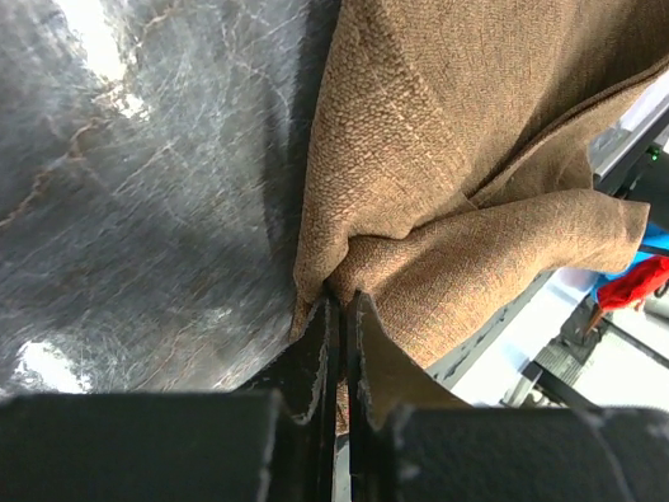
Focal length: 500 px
Please compare the spot at (66,56) and the spot at (540,281) and say which is nearer to the camera.
A. the spot at (540,281)
B. the spot at (66,56)
-> B. the spot at (66,56)
need distance the spot at (540,281) to the spot at (66,56)
A. 27.6 cm
B. 44.0 cm
-> B. 44.0 cm
Which sits closer to the camera, the spot at (45,27) or the spot at (568,192), in this frame?
A. the spot at (568,192)
B. the spot at (45,27)
-> B. the spot at (45,27)
In this picture, how far from the camera is the spot at (491,131)?
A. 8.3 cm
B. 5.7 cm
C. 17.8 cm
D. 12.1 cm
-> C. 17.8 cm
In this image, which is closer: the spot at (665,40) or the spot at (163,89)?
A. the spot at (665,40)
B. the spot at (163,89)
-> B. the spot at (163,89)
Using depth, how far is the spot at (45,27) from the spot at (163,89)?
A. 1.9 cm
B. 3.1 cm
-> A. 1.9 cm
How far are the spot at (665,40) and the spot at (491,131) from each other?
A. 2.6 cm
B. 5.3 cm
C. 1.3 cm
D. 10.7 cm
-> D. 10.7 cm
